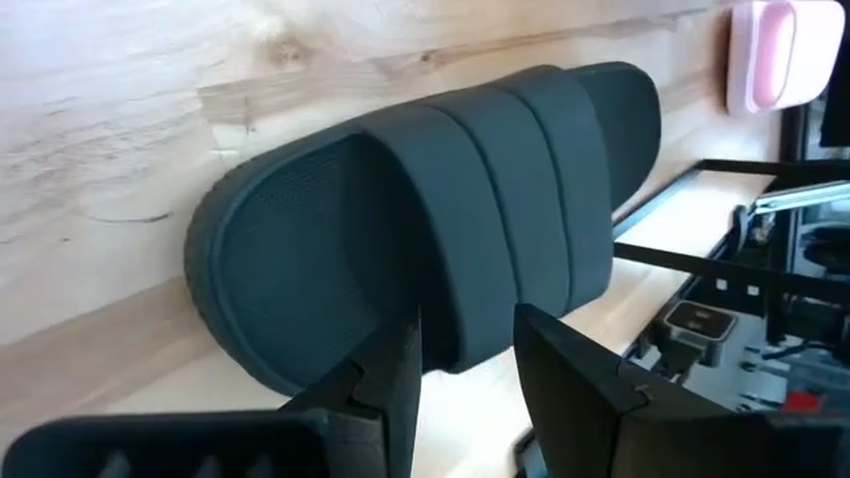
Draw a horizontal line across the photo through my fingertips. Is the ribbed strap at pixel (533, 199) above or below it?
above

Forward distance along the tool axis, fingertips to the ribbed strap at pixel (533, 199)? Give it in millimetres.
about 34 mm

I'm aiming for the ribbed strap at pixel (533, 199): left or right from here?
right

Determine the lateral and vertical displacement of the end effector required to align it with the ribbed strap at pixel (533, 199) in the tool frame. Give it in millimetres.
22 mm to the right; 22 mm up

